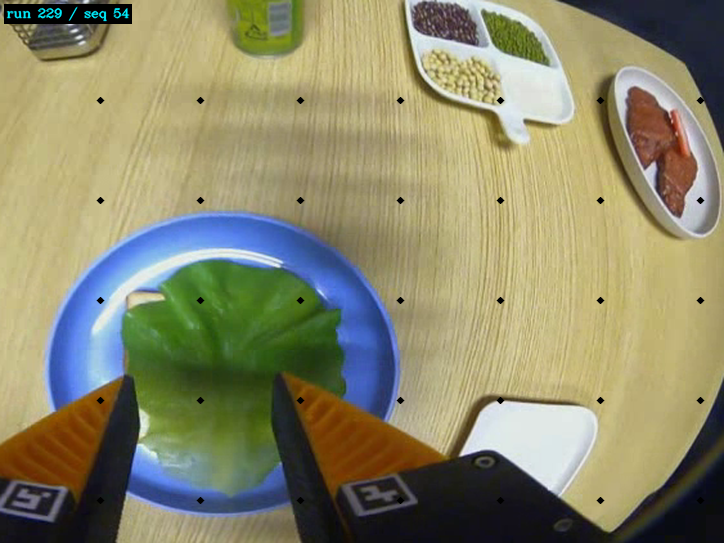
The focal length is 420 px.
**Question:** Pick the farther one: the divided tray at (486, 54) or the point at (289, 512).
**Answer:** The divided tray at (486, 54).

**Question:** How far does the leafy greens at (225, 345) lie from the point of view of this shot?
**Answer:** 22.0 centimetres.

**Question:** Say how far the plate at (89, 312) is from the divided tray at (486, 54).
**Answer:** 38.9 centimetres.

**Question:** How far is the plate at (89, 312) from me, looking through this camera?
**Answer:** 21.4 centimetres.

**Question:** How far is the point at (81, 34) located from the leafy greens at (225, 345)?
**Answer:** 31.5 centimetres.

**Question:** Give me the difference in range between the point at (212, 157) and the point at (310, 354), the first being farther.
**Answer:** 3.7 centimetres.

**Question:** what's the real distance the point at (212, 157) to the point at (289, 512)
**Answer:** 28.2 centimetres.

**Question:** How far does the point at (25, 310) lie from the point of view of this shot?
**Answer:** 21.9 centimetres.

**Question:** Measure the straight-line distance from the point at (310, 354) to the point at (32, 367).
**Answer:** 18.5 centimetres.

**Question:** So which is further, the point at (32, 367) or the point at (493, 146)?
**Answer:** The point at (493, 146).

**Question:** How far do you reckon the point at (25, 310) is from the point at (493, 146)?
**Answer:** 37.6 centimetres.

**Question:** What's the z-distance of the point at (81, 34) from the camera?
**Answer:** 24.0 centimetres.

